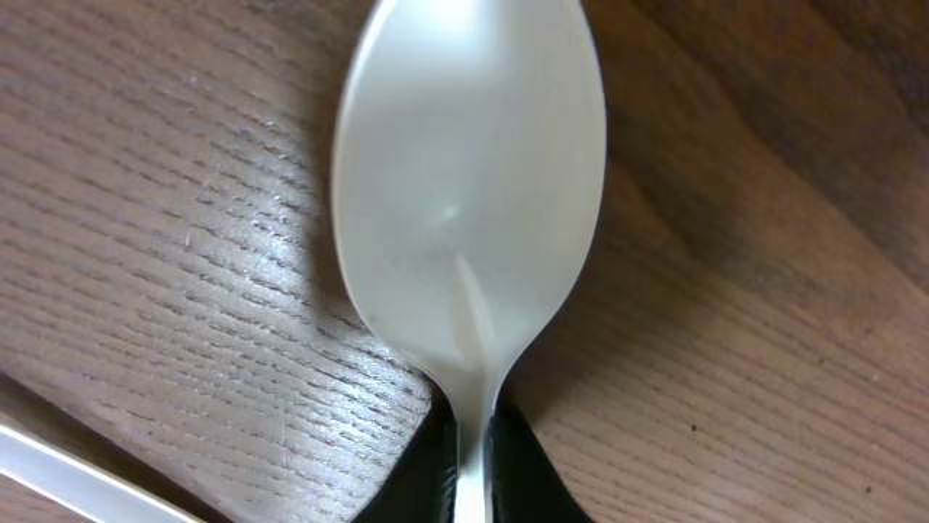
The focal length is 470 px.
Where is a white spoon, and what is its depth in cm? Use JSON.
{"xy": [469, 159], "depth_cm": 7.2}
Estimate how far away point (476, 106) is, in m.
0.069
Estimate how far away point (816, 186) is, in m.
0.077
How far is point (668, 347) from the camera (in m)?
0.090
